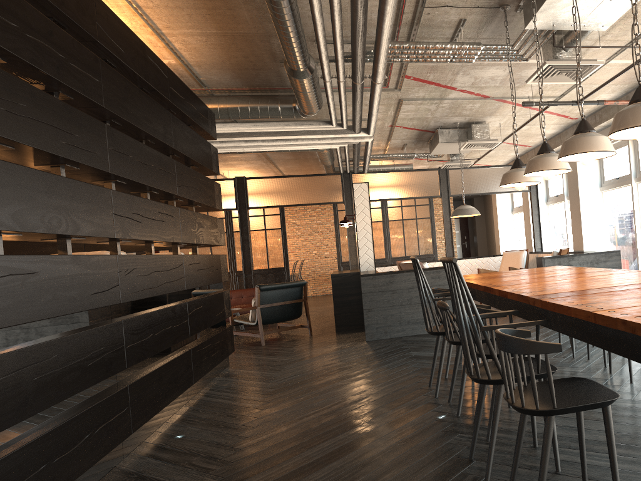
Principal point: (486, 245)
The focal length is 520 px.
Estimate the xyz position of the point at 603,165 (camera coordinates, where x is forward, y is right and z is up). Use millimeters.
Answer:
(9553, 2162, 1480)

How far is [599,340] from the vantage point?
2.01 meters

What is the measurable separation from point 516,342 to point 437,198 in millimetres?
14021

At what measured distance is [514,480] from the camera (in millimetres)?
2155

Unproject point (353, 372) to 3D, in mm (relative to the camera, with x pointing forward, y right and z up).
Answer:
(4789, -1207, -1163)

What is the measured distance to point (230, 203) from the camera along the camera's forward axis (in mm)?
9922

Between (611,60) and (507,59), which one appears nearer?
(507,59)

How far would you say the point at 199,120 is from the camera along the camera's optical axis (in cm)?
506

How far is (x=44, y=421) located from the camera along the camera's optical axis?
2.34 meters

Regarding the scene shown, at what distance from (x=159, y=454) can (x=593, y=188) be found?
791cm

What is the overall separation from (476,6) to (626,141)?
4.91 meters

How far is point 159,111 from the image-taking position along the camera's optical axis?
13.1ft

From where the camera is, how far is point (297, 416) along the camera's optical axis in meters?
3.59

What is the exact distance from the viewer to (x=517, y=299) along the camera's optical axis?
9.37ft

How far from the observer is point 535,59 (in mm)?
5892

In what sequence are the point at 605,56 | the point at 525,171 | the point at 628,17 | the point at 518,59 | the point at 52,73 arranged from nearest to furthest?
1. the point at 52,73
2. the point at 525,171
3. the point at 628,17
4. the point at 518,59
5. the point at 605,56

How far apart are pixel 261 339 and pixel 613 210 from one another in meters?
6.07

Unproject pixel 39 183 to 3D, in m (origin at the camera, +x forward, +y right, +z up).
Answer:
(2.36, -2.02, 0.28)

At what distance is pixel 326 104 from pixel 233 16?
2.70 metres

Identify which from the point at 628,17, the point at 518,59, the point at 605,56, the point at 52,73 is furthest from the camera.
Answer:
the point at 605,56

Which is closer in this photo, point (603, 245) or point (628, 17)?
point (628, 17)

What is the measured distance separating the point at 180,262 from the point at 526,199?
352 inches

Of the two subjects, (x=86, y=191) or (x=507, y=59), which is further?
(x=507, y=59)
